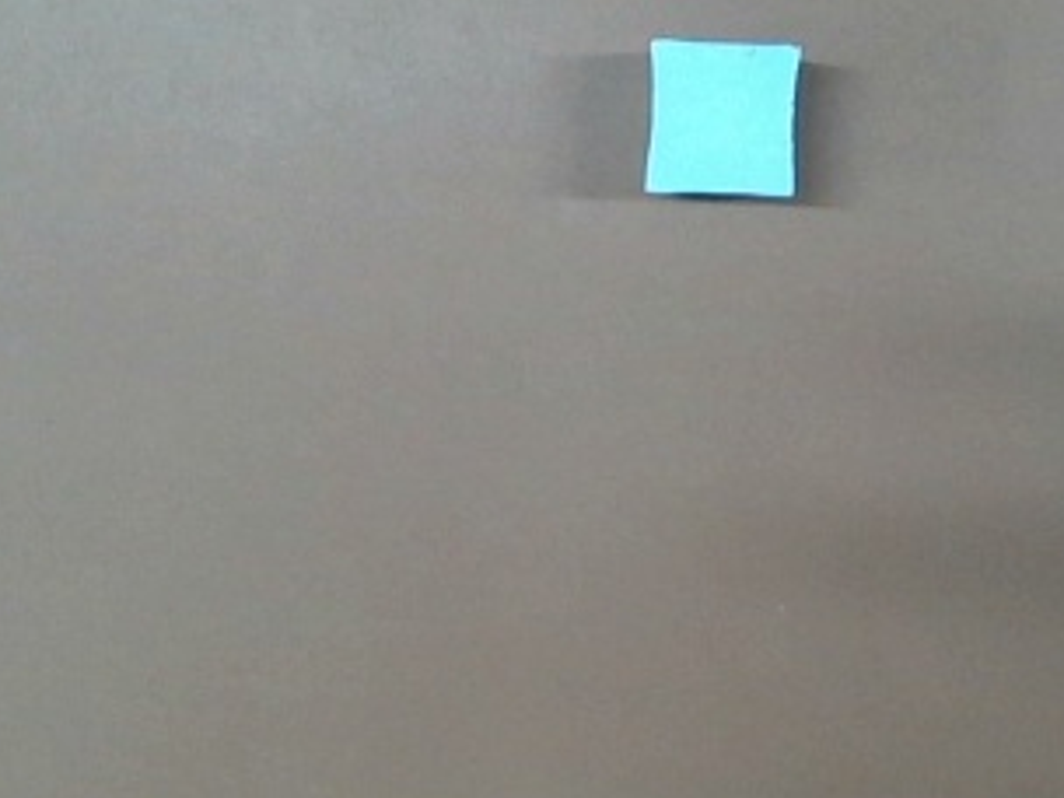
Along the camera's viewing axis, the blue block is twenty-one inches out.
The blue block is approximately two inches in width.
